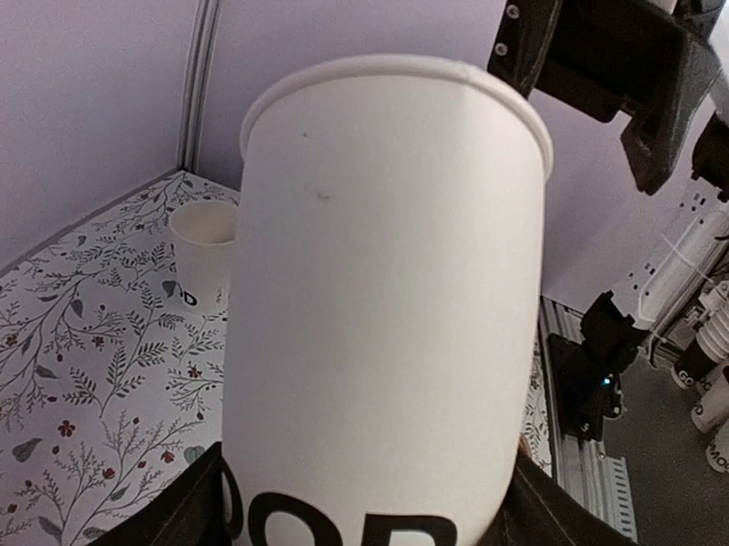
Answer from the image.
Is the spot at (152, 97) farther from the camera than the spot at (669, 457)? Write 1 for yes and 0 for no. 1
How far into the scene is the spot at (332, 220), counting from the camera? 61 millimetres
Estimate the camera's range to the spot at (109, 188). 541 millimetres
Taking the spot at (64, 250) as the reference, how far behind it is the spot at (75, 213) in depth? 65 millimetres
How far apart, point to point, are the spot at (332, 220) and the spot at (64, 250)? 532 millimetres
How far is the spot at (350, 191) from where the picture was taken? 61 millimetres
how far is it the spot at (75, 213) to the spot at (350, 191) 611 millimetres
